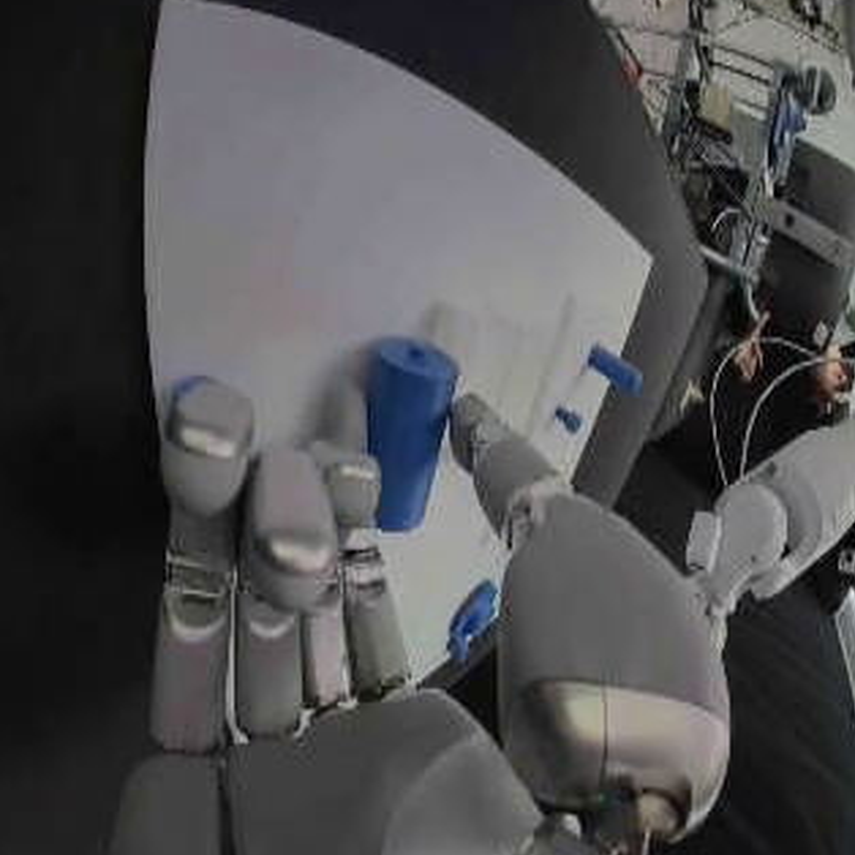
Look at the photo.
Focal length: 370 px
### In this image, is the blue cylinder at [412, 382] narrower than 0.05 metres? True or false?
True.

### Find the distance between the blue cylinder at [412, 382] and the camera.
12.8 centimetres.

